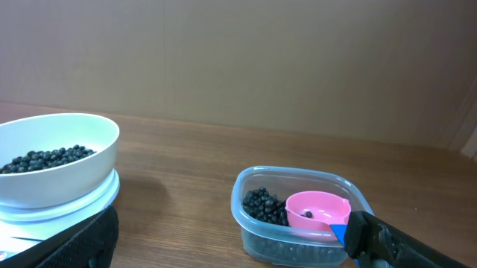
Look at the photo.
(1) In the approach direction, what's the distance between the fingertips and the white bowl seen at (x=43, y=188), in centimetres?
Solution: around 13.4 centimetres
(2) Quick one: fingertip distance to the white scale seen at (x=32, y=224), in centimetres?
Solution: around 30.7 centimetres
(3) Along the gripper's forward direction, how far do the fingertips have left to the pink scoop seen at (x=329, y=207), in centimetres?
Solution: around 17.5 centimetres
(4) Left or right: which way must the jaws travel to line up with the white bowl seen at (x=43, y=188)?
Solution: left
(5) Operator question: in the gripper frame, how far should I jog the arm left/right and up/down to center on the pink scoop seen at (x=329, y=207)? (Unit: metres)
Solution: right by 0.120 metres / down by 0.147 metres
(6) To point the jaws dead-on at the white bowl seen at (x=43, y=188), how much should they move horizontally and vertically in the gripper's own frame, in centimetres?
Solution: left by 20.6 centimetres / down by 8.9 centimetres
